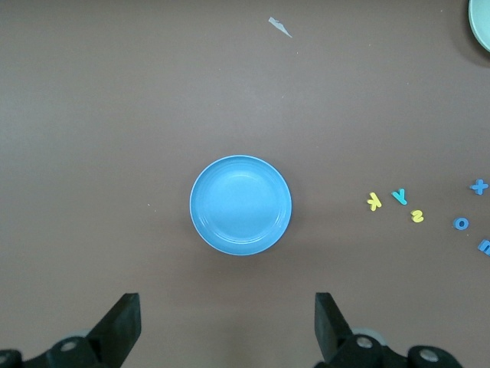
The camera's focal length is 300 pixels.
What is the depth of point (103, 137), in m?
0.594
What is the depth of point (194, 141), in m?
0.587
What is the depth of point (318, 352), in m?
0.630
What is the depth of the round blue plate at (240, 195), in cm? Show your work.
Real span ≈ 19.6 cm
Opposite edges: (190, 205), (291, 205)
Apparent span = 291 - 190 = 101 px
Distance = focal length × real span / apparent span = 300 × 19.6 / 101 = 58.2 cm
